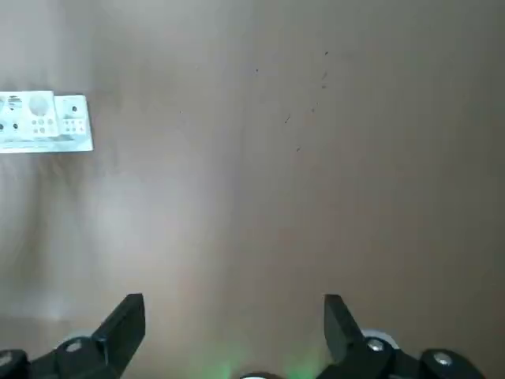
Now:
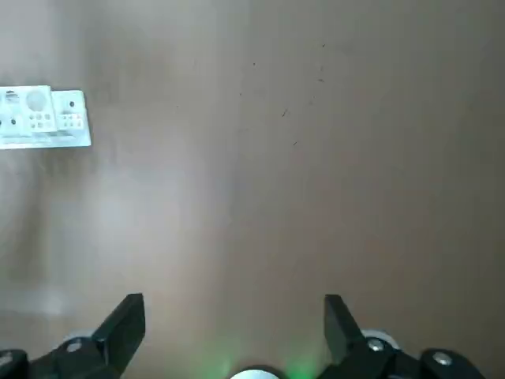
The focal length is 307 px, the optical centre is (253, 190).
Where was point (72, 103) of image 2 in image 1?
[74, 108]
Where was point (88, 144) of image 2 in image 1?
[90, 148]
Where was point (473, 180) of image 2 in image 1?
[475, 186]
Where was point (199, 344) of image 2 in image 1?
[199, 349]
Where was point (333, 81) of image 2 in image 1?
[335, 87]
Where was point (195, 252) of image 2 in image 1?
[196, 257]
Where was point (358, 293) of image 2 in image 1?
[359, 299]
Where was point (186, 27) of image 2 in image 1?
[189, 32]
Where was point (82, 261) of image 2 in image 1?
[82, 266]
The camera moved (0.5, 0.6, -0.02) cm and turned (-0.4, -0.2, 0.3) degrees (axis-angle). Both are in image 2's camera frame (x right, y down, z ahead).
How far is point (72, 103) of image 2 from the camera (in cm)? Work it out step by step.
Match in image 1: (74, 108)
Lens distortion: small
Corrected for the turn = (74, 108) rotated by (0.4, 0.2, -0.3) degrees = (75, 107)
Parallax in y = 107 - 103 = 4 px, too small to triangulate
Depth ≈ 54.7 cm
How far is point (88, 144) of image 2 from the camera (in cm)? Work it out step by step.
Match in image 1: (90, 148)
Lens distortion: small
Corrected for the turn = (90, 148) rotated by (0.4, 0.2, -0.3) degrees = (91, 147)
Parallax in x = 91 - 88 = 3 px, too small to triangulate
Depth ≈ 56.9 cm
